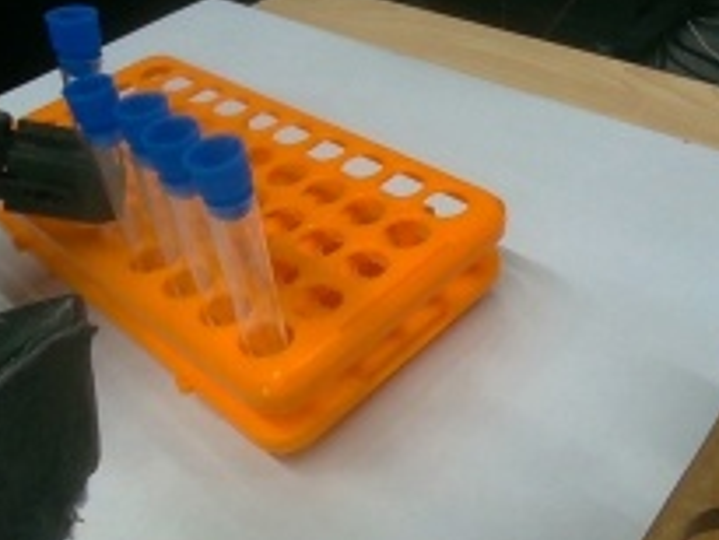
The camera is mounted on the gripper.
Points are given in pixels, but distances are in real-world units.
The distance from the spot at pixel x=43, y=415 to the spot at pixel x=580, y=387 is 22.9 cm.
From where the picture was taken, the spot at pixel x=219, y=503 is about 25.9 cm away.
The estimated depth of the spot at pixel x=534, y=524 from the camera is 23.7 cm.
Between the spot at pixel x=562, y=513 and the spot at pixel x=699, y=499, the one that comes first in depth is the spot at pixel x=699, y=499.
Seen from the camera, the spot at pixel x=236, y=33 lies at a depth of 55.3 cm.
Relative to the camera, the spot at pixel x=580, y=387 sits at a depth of 27.5 cm.
